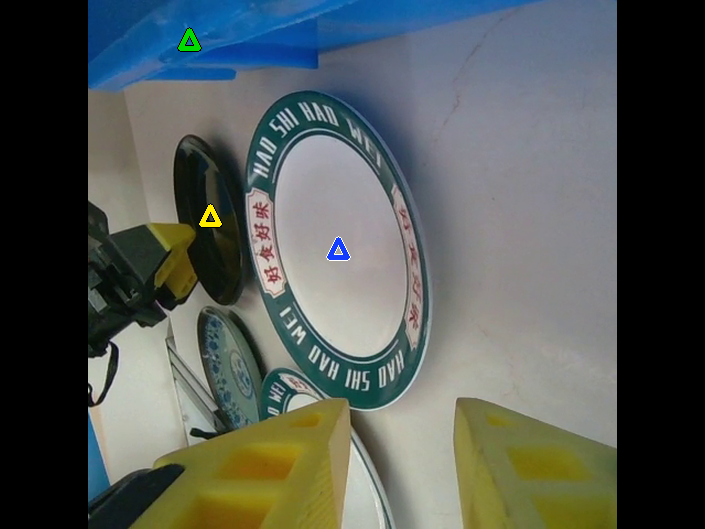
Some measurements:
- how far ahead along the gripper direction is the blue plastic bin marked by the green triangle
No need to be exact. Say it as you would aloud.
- six centimetres
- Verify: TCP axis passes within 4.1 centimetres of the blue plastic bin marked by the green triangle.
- no
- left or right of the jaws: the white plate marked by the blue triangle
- left
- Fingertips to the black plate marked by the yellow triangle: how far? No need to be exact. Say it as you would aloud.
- thirty-five centimetres
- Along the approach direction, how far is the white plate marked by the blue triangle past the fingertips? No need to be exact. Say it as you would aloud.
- sixteen centimetres
